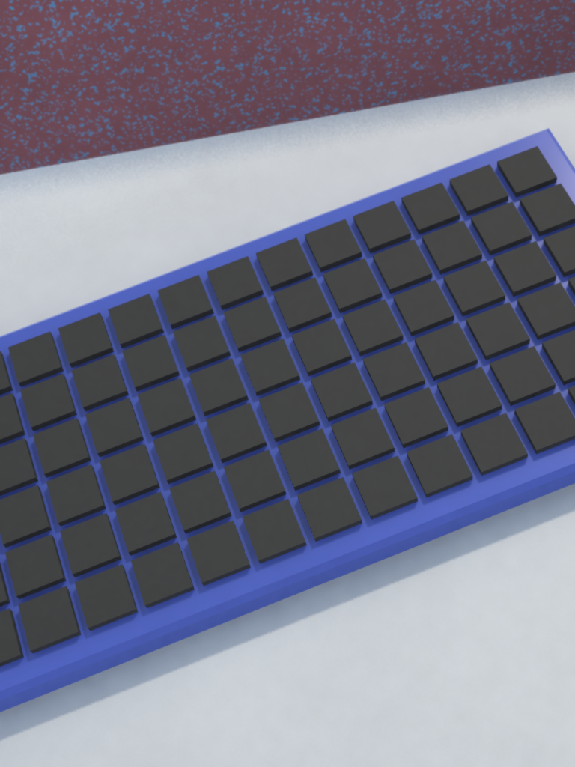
Would you say point (147, 635) or point (76, 87) is farther from the camera?
point (76, 87)
In the actual world, point (308, 220) is how far from the keyboard near (284, 413), in cm? Number only.
8.1
Need depth of point (98, 544) from the camera. In cm, please. Number only.
37.6
Distance of the keyboard near (284, 413) from the lens, in cm? Number only.
39.0
How far is point (274, 253) away from point (175, 535), in cm? Number only.
11.1
